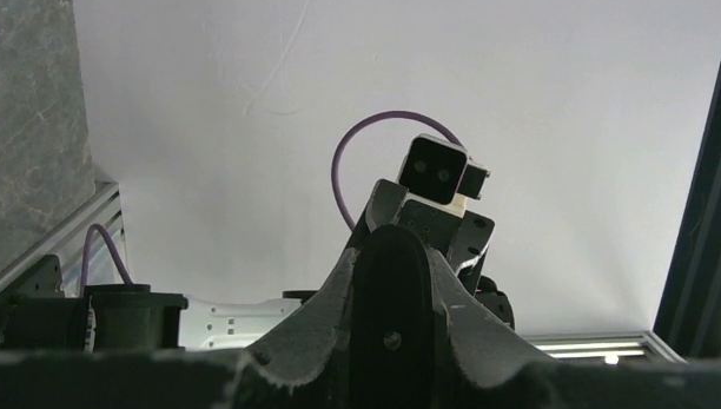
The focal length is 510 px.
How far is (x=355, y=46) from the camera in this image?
712mm

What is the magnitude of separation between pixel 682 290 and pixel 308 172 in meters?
2.254

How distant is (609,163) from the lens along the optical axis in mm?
807

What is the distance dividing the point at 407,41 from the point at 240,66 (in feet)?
0.768

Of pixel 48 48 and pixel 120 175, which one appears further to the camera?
pixel 120 175

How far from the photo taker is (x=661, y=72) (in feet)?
2.479

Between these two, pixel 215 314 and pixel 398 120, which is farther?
pixel 398 120

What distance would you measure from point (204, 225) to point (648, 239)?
0.756 m

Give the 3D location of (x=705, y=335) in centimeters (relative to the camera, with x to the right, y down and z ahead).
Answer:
(153.9, 58.6, 214.7)

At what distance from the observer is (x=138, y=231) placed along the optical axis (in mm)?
789

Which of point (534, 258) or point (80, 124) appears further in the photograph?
point (534, 258)

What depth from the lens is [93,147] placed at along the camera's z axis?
73.6cm

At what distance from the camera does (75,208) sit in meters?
0.637

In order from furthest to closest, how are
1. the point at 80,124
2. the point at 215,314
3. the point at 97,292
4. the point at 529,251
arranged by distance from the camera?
the point at 529,251, the point at 80,124, the point at 215,314, the point at 97,292

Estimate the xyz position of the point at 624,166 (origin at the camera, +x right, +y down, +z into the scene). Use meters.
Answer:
(0.442, -0.063, 0.812)

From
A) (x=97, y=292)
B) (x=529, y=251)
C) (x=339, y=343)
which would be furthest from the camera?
(x=529, y=251)

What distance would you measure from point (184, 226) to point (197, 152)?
12.1 centimetres

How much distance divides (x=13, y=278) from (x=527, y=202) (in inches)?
27.02

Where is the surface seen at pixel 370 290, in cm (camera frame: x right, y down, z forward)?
(0.2, 1.5, 9.1)

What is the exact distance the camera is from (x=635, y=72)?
753 millimetres

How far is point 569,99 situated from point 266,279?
55.9cm

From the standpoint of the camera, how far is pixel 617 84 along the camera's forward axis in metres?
0.757

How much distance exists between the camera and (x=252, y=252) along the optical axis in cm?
81.8
